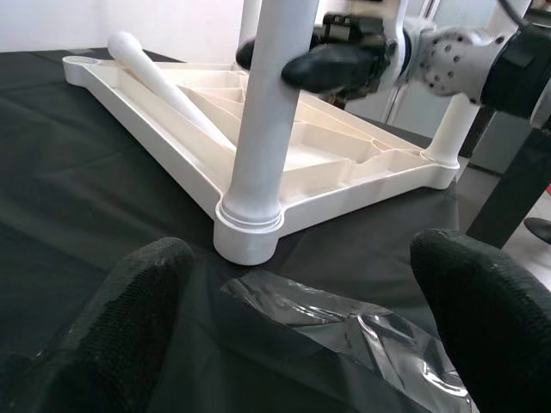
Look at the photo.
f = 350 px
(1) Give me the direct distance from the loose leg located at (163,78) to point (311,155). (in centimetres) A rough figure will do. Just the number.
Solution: 22
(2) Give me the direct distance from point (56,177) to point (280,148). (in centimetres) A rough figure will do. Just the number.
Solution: 21
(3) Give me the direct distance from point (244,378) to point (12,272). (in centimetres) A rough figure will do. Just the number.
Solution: 15
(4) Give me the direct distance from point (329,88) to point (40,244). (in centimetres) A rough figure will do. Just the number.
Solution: 22
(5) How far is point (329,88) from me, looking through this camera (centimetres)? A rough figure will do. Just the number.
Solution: 22
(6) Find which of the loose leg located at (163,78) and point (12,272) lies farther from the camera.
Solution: loose leg located at (163,78)
